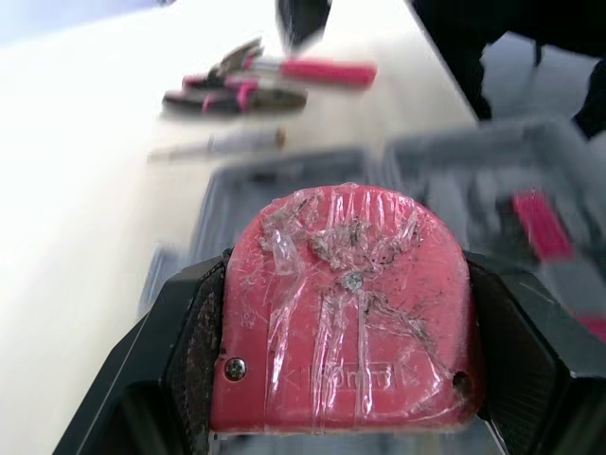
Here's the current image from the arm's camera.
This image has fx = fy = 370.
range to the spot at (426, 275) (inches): 3.3
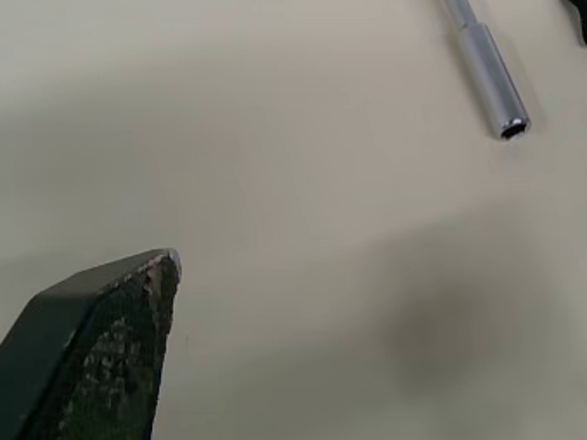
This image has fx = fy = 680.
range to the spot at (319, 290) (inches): 5.6
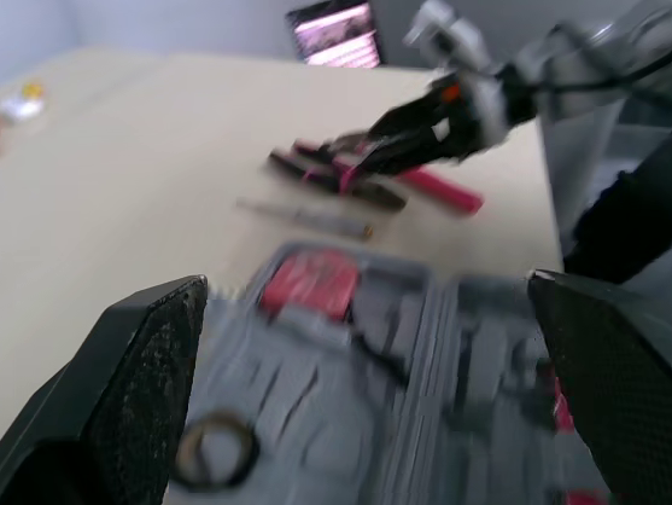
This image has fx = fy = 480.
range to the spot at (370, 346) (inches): 11.4
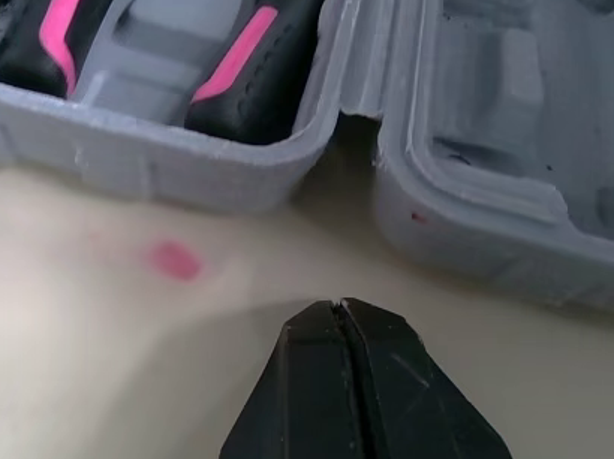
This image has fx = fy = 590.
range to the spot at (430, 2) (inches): 4.8
